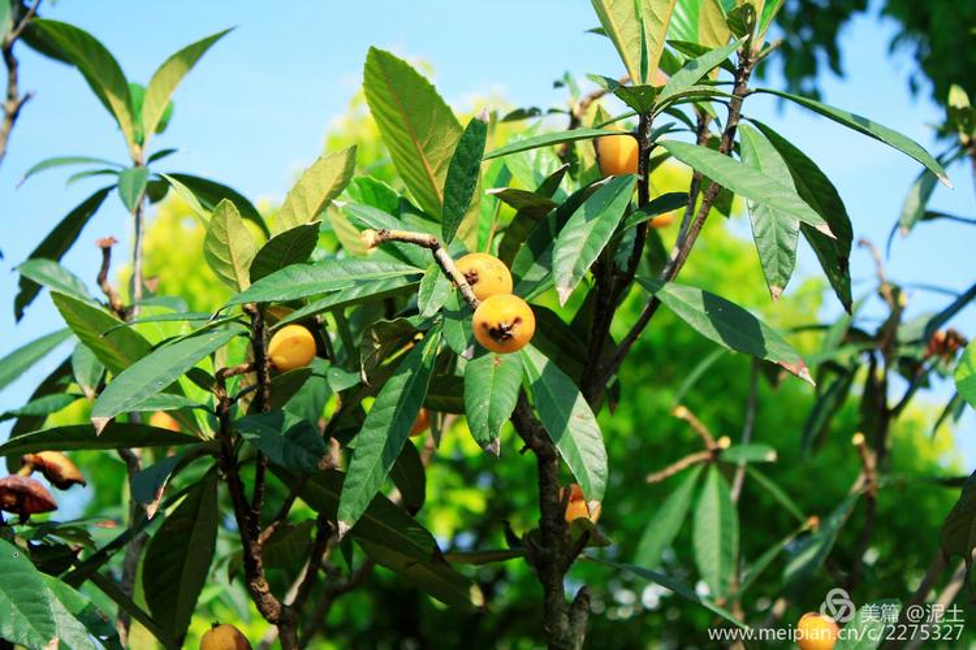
The estimated depth of the green leaf seen at x=387, y=430 from the camera is 935 millimetres.
A grasp on the thick woody branch seen at x=430, y=246 requires a jaw opening of about 8 millimetres.
The real-world width of the small unripe fruit seen at x=504, y=324 is close to 32 millimetres.
From where the picture was taken, the thick woody branch seen at x=430, y=246 is about 886 millimetres away.
